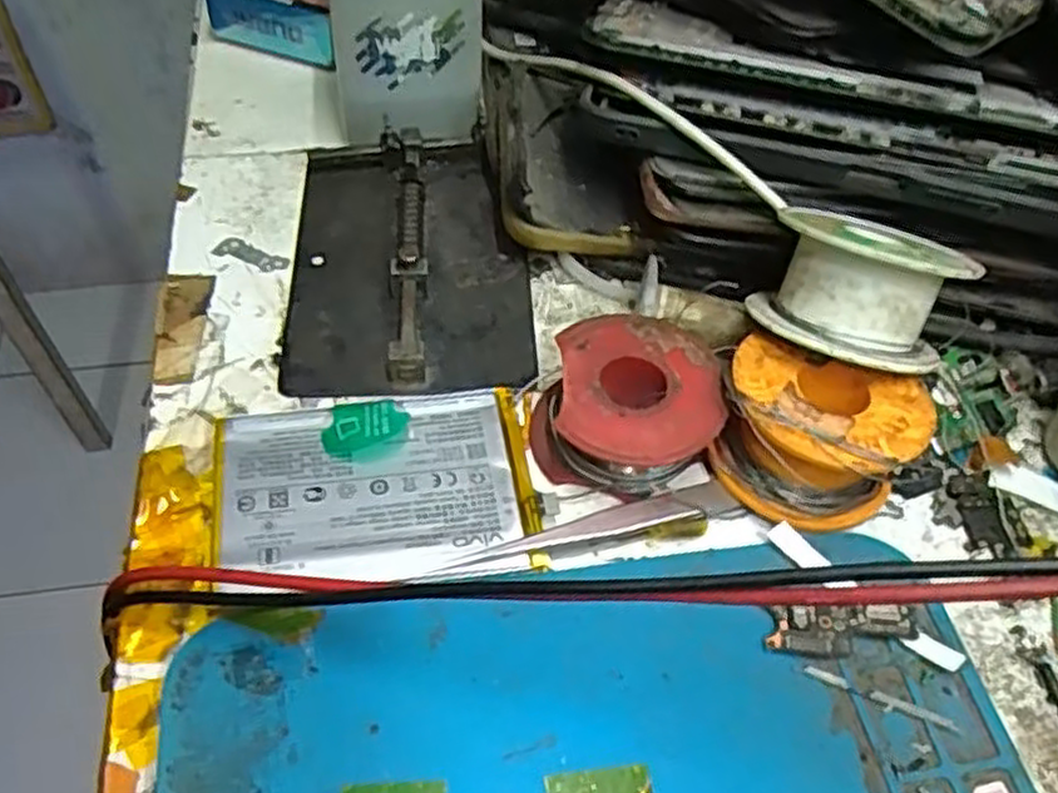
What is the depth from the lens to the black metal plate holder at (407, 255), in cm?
29.2
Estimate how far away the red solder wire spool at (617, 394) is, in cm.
24.7
